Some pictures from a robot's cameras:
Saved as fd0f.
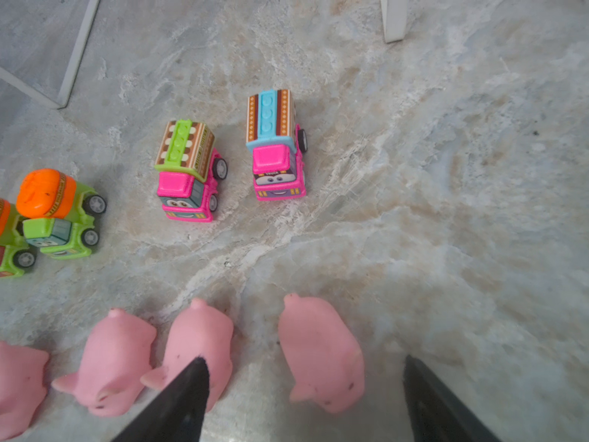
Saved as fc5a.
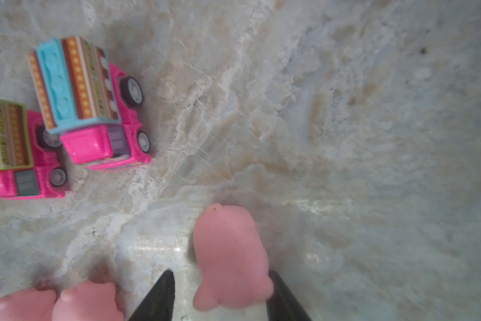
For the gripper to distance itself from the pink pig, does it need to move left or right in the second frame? right
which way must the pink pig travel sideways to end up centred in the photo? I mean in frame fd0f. right
